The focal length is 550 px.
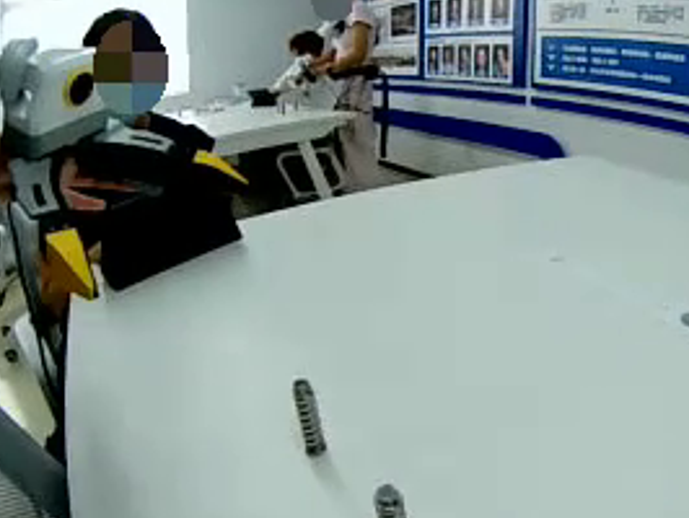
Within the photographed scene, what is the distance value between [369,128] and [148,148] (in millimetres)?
2527

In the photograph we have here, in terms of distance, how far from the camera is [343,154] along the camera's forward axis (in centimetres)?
281.8

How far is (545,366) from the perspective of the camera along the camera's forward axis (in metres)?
0.440

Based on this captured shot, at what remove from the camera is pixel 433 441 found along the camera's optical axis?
37.3 centimetres

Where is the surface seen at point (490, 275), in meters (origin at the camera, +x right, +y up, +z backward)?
(0.172, -0.019, -0.629)

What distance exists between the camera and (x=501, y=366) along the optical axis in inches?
17.69

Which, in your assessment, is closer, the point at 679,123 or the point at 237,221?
the point at 237,221

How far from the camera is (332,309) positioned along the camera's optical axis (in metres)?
0.594

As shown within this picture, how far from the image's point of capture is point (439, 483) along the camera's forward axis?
1.092ft

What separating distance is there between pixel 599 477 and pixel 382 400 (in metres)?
0.183

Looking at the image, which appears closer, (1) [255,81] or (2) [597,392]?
(2) [597,392]

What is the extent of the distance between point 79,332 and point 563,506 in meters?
0.584

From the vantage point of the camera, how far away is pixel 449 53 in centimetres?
360.5

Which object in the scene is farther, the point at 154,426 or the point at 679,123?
the point at 679,123

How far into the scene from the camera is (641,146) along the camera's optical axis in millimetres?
2320

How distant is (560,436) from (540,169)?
2.943ft

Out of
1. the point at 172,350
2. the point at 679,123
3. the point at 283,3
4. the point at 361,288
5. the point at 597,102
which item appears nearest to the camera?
the point at 172,350

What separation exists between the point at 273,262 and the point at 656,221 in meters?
0.597

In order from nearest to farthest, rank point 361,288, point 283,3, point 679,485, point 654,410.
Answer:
point 679,485, point 654,410, point 361,288, point 283,3

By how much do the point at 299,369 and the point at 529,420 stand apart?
8.33 inches

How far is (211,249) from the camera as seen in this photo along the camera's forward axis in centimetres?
83.6

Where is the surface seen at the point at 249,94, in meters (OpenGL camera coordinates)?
(-0.674, 1.084, -3.524)

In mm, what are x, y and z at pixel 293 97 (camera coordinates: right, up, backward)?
(-329, 932, -3100)
